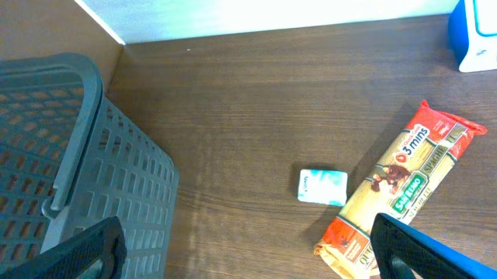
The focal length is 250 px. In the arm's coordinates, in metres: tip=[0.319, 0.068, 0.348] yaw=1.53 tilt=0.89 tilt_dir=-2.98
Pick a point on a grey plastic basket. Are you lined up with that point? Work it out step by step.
Grey plastic basket: pixel (76, 149)
Where the gripper would land if lowered straight down: (299, 244)
Error right in the picture ≈ -0.182 m
Error up in the picture ≈ 0.075 m
Picture right, in the arm's axes = (cos(yaw), sin(yaw)) = (cos(1.53), sin(1.53)) = (0.041, 0.999)
Picture up, in the arm's axes = (-sin(yaw), cos(yaw)) = (-0.999, 0.041)
Move = error right × picture right + error up × picture up = -0.182 × (0.041, 0.999) + 0.075 × (-0.999, 0.041) = (-0.082, -0.179) m
Goal = tip + move = (0.319, 0.068) + (-0.082, -0.179) = (0.237, -0.111) m
Length of the move = √((-0.082)² + (-0.179)²) = 0.197 m
Lined up (within 0.02 m)? 0.197 ≥ 0.02, so no
